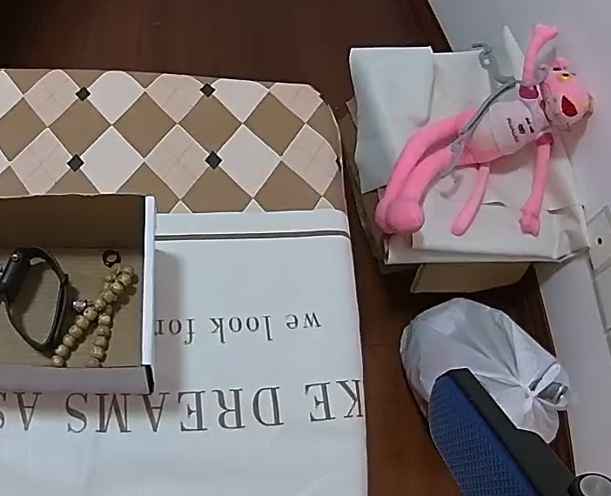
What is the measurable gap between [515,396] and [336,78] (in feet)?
2.70

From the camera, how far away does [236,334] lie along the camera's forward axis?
15.40 inches

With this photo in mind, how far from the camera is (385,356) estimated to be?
0.91 m

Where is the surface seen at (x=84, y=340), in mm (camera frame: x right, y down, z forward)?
(-156, 69, 359)

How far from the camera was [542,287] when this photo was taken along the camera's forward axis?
920mm

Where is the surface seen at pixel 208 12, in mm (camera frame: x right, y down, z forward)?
(-229, -593, 1245)

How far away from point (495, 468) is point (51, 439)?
0.32 meters

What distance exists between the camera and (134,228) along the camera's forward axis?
0.38m

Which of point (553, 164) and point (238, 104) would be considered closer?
point (238, 104)

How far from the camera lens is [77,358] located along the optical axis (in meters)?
0.35

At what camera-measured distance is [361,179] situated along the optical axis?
918 millimetres

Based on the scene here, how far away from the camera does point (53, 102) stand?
45.6cm

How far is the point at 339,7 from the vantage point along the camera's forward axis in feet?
4.47

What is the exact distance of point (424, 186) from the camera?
79.1 cm

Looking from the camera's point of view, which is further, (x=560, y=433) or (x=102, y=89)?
(x=560, y=433)

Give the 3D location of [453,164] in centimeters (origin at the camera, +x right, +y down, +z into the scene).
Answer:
(24.5, -13.3, 85.2)

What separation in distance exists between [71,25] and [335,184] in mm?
999

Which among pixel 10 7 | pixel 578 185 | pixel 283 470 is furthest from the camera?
pixel 10 7

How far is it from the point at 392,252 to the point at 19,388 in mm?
563

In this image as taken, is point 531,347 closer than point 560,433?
Yes

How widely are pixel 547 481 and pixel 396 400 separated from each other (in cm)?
83.1

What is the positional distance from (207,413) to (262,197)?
18.8 centimetres

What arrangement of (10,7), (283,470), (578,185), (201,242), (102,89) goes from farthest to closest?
(10,7) → (578,185) → (102,89) → (201,242) → (283,470)
